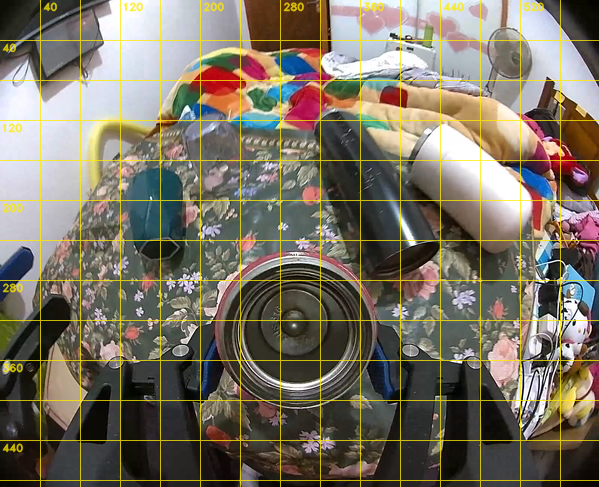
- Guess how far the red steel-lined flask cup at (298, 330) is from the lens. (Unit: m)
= 0.085
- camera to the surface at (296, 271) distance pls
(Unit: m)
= 0.080
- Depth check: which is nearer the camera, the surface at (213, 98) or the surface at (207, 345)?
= surface at (207, 345)
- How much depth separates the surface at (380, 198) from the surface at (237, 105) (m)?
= 0.355
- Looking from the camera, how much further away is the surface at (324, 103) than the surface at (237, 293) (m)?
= 0.427
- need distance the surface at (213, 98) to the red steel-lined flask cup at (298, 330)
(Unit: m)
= 0.645
